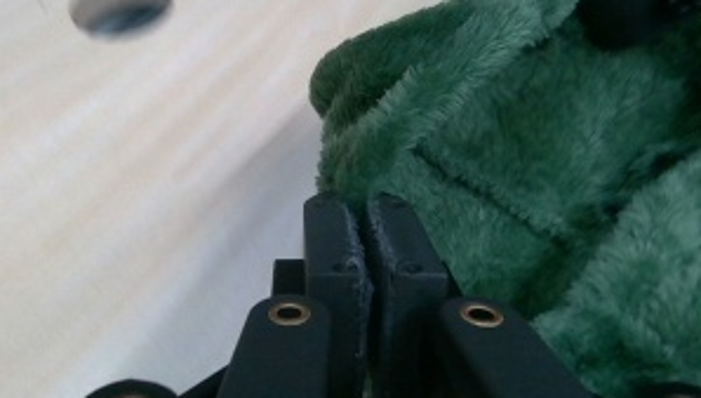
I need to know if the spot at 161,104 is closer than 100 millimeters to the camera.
Nope.
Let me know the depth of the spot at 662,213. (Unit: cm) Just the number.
11.3
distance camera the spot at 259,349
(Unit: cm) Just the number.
6.4
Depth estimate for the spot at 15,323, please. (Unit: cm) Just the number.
15.8
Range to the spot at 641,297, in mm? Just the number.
102
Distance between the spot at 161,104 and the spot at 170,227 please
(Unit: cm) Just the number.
6.1
